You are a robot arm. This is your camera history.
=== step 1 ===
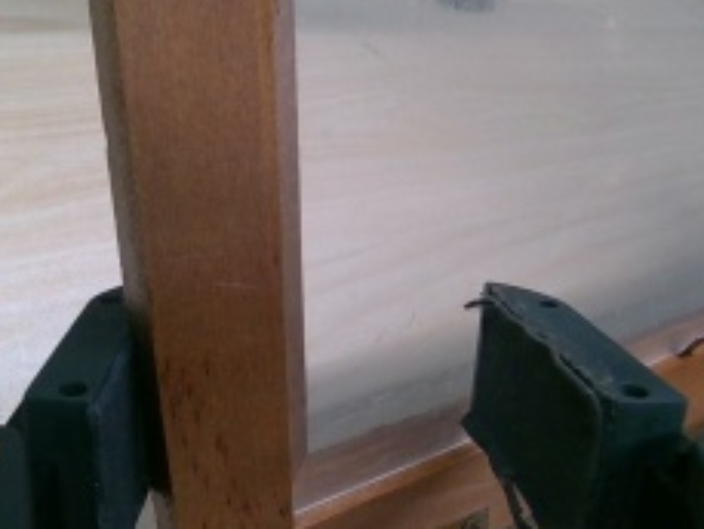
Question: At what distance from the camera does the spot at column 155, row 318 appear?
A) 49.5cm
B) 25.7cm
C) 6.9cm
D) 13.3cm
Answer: C

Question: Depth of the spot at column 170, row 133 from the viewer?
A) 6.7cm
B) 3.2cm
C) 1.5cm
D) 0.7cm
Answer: A

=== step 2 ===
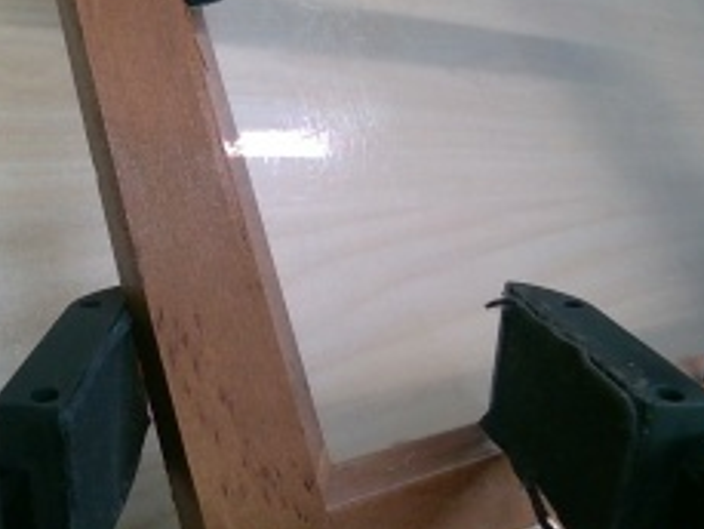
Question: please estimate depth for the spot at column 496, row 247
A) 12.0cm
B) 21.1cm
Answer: B

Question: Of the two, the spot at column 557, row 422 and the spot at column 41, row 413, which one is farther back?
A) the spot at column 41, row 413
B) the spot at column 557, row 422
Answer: B

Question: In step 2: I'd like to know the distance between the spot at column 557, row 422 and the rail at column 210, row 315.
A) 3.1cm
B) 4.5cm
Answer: B

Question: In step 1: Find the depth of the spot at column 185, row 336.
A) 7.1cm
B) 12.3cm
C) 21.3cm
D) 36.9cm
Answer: A

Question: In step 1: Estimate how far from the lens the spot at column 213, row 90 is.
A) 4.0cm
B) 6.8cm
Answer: B

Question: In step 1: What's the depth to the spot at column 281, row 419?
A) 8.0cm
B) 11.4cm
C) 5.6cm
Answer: A

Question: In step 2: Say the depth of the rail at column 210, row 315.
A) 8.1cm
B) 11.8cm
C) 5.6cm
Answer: A

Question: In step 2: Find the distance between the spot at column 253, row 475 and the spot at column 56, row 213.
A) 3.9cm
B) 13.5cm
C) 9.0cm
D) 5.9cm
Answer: C

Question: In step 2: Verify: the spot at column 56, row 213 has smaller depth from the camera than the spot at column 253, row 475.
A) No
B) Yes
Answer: A

